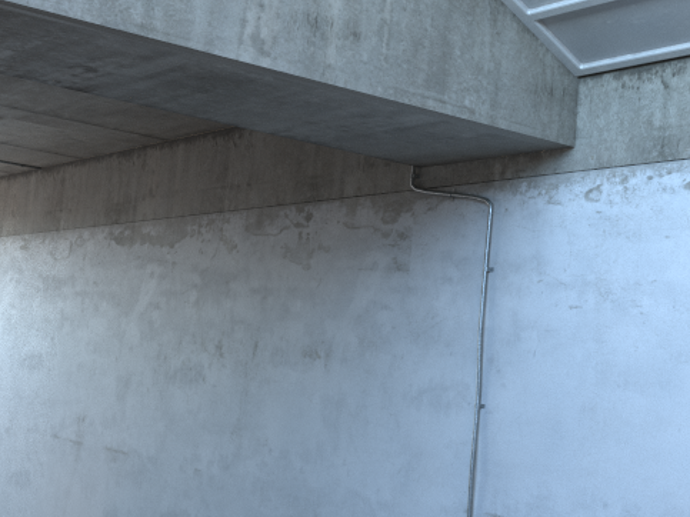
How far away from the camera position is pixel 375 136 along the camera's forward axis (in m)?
6.40

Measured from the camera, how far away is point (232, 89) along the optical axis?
559 centimetres

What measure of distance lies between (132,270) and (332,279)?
2449 mm

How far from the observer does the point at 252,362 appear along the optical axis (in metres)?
8.19

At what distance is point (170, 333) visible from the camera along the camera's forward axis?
9.02 meters

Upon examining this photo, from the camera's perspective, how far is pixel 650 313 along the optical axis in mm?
5872

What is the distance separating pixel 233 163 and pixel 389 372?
7.26ft

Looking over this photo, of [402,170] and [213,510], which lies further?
[213,510]

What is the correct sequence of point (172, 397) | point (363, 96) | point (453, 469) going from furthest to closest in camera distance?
point (172, 397)
point (453, 469)
point (363, 96)

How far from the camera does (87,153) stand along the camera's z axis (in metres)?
10.2

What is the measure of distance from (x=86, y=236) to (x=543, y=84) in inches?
200

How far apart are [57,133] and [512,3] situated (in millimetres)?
4503

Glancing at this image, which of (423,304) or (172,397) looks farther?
(172,397)

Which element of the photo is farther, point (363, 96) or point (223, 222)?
point (223, 222)

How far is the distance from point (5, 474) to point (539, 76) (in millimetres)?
6663

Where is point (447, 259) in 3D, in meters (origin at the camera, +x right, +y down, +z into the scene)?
(0.54, 0.00, 6.92)

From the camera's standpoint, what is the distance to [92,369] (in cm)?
986

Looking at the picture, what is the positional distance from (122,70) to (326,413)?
2892mm

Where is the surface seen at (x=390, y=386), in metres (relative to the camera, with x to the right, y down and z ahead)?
(0.25, 0.71, 7.14)

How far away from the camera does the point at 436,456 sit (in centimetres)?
679

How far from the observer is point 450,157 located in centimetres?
683

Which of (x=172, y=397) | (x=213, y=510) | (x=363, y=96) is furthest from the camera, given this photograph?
(x=172, y=397)

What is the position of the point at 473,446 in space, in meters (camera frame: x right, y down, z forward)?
(0.64, 0.95, 6.55)
